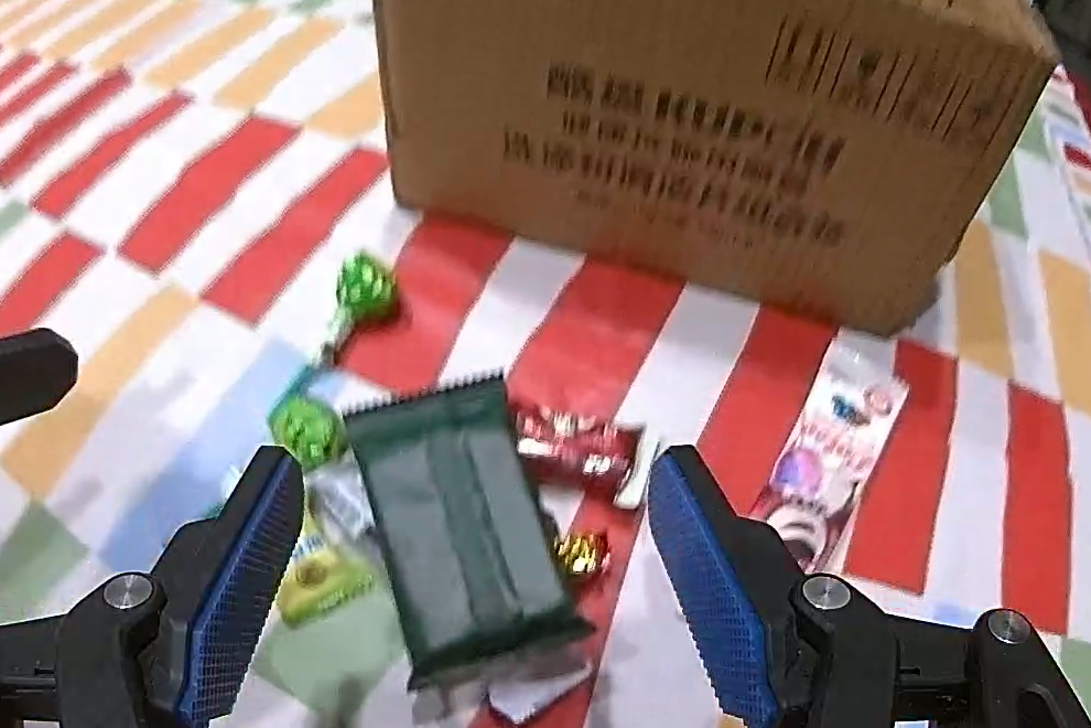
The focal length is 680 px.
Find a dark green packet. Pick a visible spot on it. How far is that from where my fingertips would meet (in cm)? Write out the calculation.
Where the fingertips would meet: pixel (481, 461), depth ≈ 12.9 cm
Dark green packet: pixel (460, 527), depth ≈ 18.4 cm
Ahead = object depth - fingertip depth = 18.4 - 12.9 = 5.5 cm
Right of the fingertips ≈ -0.6 cm
Down from the fingertips ≈ 3.5 cm
Distance = √(ahead² + right² + down²) = √(5.5² + (-0.6)² + 3.5²) = 6.5 cm
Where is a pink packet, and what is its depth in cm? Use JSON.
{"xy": [835, 449], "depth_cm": 21.7}
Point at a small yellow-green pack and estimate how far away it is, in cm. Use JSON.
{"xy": [324, 577], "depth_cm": 19.4}
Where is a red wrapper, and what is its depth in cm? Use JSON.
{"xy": [576, 441], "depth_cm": 21.5}
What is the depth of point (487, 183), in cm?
27.7
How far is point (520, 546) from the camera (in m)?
0.180
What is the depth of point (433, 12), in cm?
22.1
